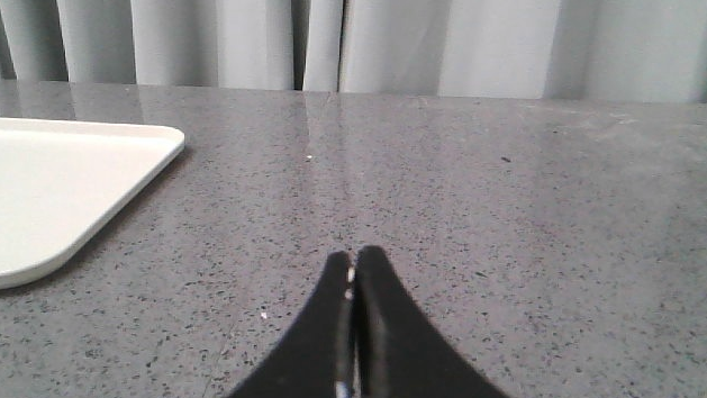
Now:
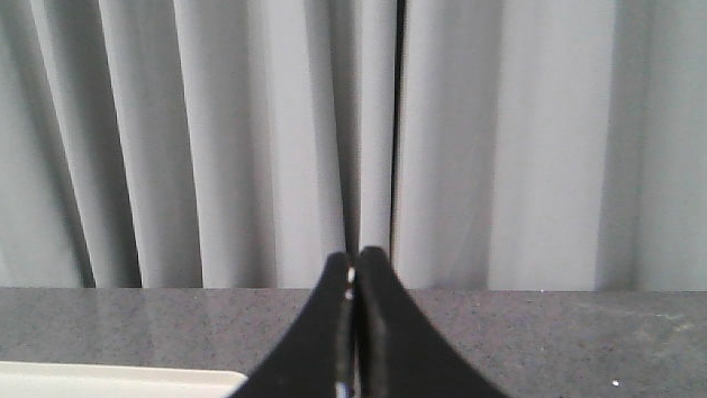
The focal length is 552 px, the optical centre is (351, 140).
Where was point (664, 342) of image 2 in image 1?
[608, 129]
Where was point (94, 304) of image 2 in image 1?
[14, 89]
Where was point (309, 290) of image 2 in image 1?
[252, 90]
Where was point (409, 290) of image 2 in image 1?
[357, 94]
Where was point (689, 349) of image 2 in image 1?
[632, 134]
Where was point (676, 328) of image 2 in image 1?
[619, 122]
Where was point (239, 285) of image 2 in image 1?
[177, 86]
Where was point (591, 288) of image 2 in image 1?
[540, 97]
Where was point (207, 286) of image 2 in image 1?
[141, 84]
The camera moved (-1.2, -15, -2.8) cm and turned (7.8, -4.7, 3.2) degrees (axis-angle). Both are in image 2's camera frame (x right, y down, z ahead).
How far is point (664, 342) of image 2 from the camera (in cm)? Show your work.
In image 1: (608, 129)
Lens distortion: small
Corrected for the turn = (608, 129) rotated by (-7.8, 4.7, -3.2) degrees = (668, 189)
Parallax in y = 189 - 342 = -153 px
Pixels from centre = 189 - 140 = 49 px
Depth = (focal length * move down - pixels from centre * move ahead) / parallax = (552 * (-15) - 49 * (-2.8)) / (-153) = (-8280 - (-137.2)) / (-153) = -8142.8 / (-153) = 53.2 cm
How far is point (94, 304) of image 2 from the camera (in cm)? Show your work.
In image 1: (14, 89)
Lens distortion: small
Corrected for the turn = (14, 89) rotated by (-7.8, 4.7, -3.2) degrees = (73, 182)
Parallax in y = 182 - 304 = -122 px
Pixels from centre = 182 - 140 = 42 px
Depth = (focal length * move down - pixels from centre * move ahead) / parallax = (552 * (-15) - 42 * (-2.8)) / (-122) = (-8280 - (-117.6)) / (-122) = -8162.4 / (-122) = 66.9 cm
